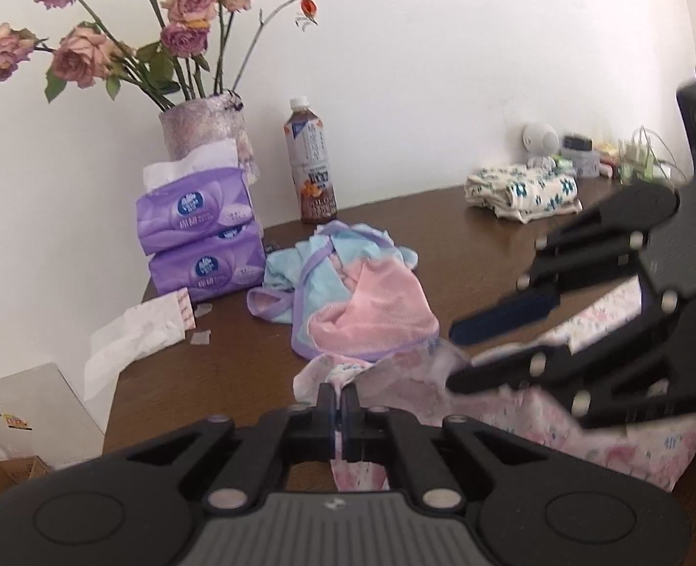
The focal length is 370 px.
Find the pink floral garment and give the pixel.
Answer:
[611, 446]

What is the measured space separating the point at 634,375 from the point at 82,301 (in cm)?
79.0

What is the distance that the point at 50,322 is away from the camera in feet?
1.866

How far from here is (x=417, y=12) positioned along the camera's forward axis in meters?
0.547

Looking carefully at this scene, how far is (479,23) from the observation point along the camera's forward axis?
585 millimetres

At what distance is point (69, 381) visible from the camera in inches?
24.78

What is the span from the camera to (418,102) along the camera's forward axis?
0.631 m

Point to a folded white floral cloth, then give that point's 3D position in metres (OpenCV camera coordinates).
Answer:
(522,193), at (0.264, -0.137, 0.494)

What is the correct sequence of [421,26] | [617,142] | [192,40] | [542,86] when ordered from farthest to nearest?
[617,142], [542,86], [421,26], [192,40]

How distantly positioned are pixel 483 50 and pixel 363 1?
27.5 cm

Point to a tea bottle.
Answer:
[311,161]

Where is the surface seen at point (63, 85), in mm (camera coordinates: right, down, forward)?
(-347, -254, 296)

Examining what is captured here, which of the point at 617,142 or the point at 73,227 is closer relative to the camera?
the point at 73,227

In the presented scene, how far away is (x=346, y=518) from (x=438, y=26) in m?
0.774

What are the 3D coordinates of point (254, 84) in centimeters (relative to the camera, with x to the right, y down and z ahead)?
(-15.2, -33.4, 52.9)

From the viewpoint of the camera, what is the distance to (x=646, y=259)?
0.118 metres

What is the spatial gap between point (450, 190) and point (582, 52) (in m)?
0.615

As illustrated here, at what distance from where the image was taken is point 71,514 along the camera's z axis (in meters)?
0.039

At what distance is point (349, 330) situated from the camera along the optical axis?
0.305 m
